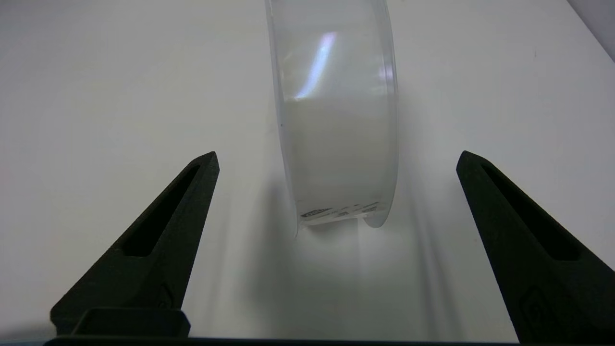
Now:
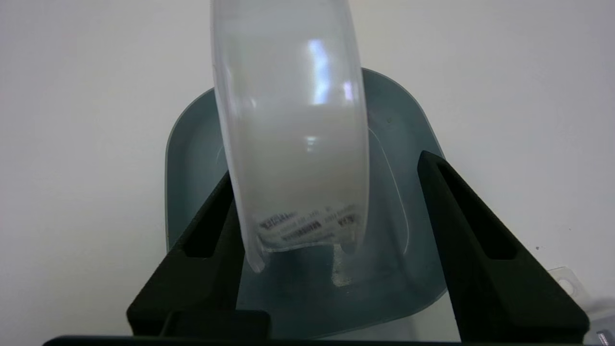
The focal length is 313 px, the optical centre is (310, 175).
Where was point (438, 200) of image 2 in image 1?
on the gripper
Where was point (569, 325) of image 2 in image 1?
on the gripper
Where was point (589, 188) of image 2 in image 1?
out of view
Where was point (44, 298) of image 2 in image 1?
out of view
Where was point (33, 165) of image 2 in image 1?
out of view
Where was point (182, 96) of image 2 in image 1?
out of view
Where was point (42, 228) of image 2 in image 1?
out of view
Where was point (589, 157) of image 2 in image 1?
out of view
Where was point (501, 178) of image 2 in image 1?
out of view
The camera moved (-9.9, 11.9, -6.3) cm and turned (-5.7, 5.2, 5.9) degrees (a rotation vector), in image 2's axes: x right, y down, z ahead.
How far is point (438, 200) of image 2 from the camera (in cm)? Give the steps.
Same point in image 1: it moves with the camera, so can't triangulate
Depth ≈ 10.2 cm
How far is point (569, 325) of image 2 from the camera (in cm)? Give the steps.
Same point in image 1: it moves with the camera, so can't triangulate
Depth ≈ 6.1 cm
